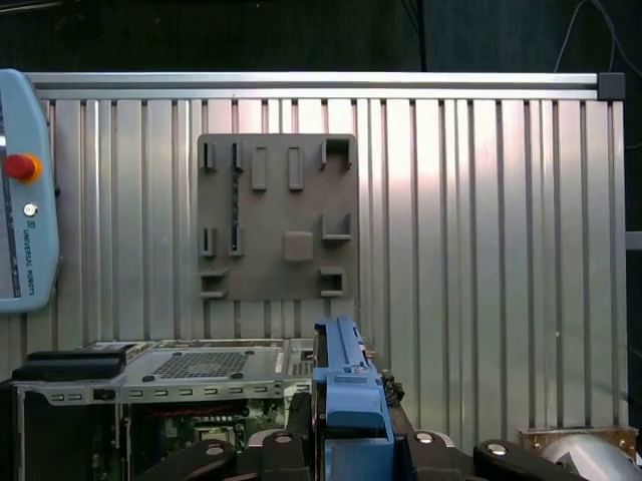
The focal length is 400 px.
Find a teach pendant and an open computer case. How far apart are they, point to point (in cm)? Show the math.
Teach pendant: at (21, 190), depth: about 47.3 cm
Open computer case: at (190, 372), depth: about 38.1 cm
Offset in the image plane: about 30.1 cm
Depth offset = 47.3 - 38.1 = 9.2 cm
Straight-line distance = sqrt(offset in the image plane^2 + depth offset^2) = sqrt(30.1^2 + 9.2^2) = 31.5 cm
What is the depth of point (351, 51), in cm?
136.2
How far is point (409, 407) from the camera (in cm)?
53.2
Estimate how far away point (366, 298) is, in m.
0.529
